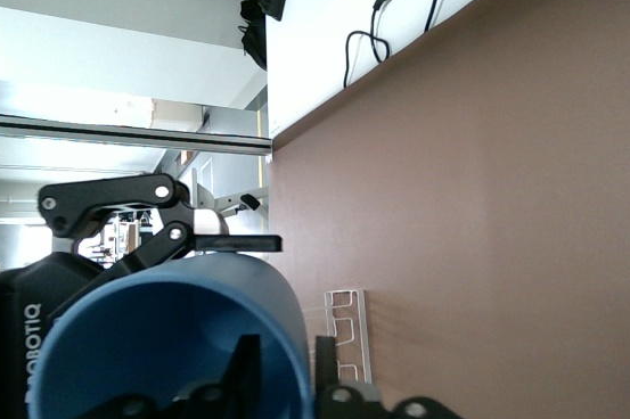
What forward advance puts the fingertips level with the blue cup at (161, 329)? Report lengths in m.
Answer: ~0.016m.
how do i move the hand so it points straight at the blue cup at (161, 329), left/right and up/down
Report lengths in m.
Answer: Left 0.052m, then up 0.007m.
